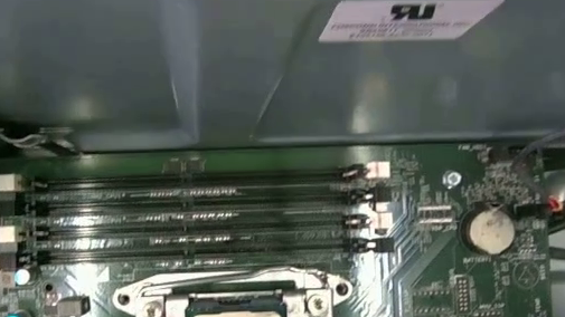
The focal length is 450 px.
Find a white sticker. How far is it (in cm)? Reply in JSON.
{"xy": [403, 19], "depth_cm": 8.6}
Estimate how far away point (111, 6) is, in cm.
8.2
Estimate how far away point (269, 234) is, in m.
0.192
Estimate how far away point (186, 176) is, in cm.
19.2
